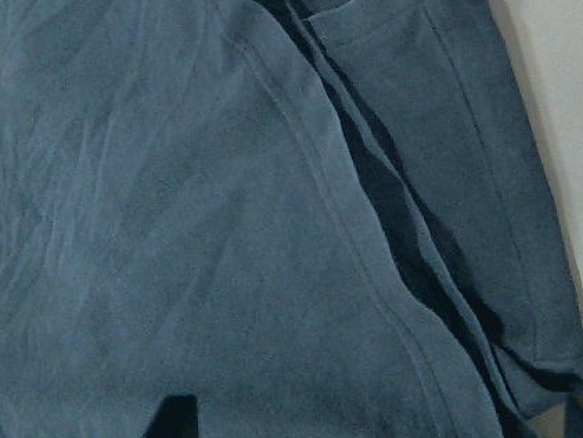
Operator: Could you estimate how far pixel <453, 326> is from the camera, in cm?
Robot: 21.9 cm.
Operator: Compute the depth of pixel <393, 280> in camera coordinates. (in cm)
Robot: 21.9 cm.
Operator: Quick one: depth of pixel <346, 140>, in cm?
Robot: 23.8 cm.
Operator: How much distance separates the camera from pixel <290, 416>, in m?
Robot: 0.262 m.
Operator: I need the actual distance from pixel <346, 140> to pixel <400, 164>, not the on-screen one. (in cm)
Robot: 2.2 cm.
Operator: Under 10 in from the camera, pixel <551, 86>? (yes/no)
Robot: Yes.
